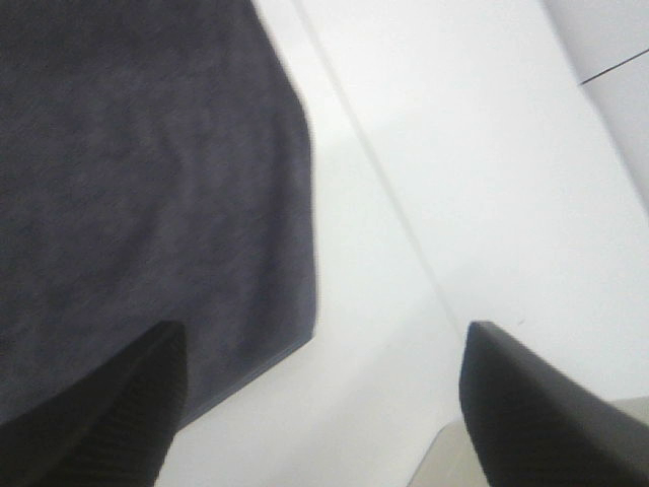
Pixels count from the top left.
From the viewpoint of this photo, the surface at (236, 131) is 0.367 meters away.
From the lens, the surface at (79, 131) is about 0.296 meters away.
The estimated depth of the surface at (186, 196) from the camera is 0.327 meters.
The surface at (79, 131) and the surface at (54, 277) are 0.087 meters apart.
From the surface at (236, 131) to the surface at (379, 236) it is 0.150 meters.
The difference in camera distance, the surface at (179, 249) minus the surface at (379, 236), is -0.119 meters.
